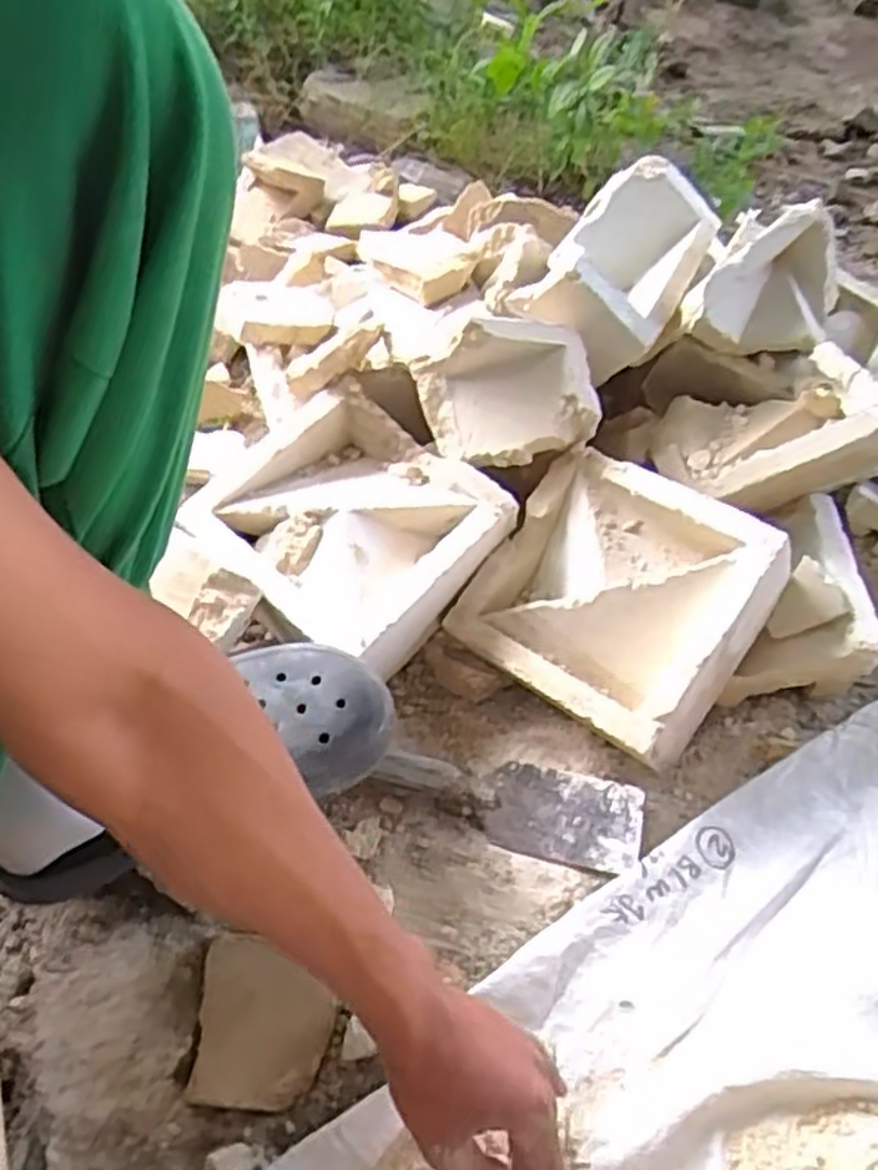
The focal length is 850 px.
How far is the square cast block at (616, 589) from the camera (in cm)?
69.2
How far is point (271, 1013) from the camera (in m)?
0.541
